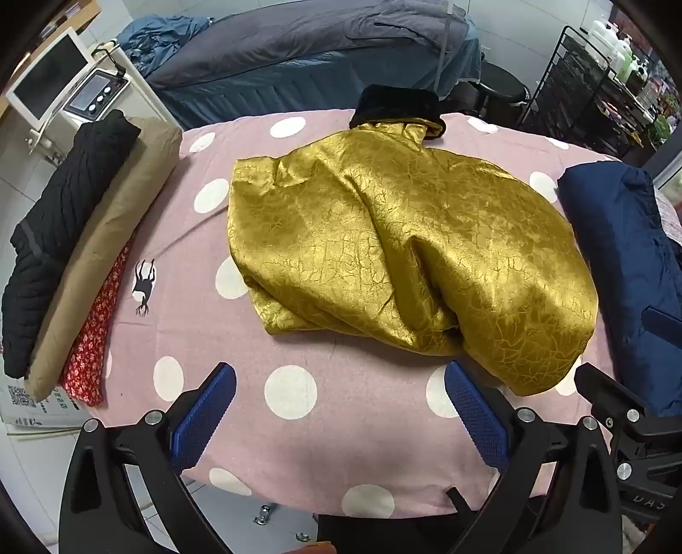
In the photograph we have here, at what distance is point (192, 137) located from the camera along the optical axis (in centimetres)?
46.9

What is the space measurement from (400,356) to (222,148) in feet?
1.618

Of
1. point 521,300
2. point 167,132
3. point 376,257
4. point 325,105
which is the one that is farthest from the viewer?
point 325,105

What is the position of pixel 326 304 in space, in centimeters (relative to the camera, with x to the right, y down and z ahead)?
(-1.3, 1.6, 23.4)

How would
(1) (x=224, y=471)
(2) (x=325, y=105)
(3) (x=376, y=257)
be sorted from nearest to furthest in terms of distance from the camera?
(3) (x=376, y=257) < (1) (x=224, y=471) < (2) (x=325, y=105)

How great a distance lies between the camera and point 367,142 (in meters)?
0.255

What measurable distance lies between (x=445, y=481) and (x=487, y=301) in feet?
0.805

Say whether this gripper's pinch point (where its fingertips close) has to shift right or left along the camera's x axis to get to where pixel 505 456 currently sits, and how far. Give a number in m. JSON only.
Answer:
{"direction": "right", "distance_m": 0.048}

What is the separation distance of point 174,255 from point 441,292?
40.7 centimetres

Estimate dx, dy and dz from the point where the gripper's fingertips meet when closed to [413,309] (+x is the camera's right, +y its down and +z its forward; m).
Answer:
(0.059, -0.016, 0.077)

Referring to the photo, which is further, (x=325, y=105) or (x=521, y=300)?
(x=325, y=105)

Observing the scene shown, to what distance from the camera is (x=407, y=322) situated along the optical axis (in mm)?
218

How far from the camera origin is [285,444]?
0.928ft

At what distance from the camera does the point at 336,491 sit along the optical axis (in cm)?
25.8

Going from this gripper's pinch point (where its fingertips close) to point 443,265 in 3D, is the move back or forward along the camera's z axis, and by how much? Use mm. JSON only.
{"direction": "forward", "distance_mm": 53}

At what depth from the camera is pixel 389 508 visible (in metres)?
0.243

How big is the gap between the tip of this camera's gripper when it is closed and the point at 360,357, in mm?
181

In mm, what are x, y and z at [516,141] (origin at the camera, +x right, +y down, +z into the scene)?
(353, -291, 376)

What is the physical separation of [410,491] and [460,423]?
4.33 inches

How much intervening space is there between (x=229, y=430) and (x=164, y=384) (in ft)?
0.442

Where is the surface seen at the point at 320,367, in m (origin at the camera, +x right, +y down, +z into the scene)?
(-0.025, 0.097, 0.306)

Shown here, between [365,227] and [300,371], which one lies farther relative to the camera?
[300,371]

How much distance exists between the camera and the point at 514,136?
1.251ft

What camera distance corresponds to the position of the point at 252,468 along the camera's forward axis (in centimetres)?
27.6

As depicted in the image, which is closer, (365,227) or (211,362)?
(365,227)

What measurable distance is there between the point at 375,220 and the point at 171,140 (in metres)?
0.438

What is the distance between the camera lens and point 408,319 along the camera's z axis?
216mm
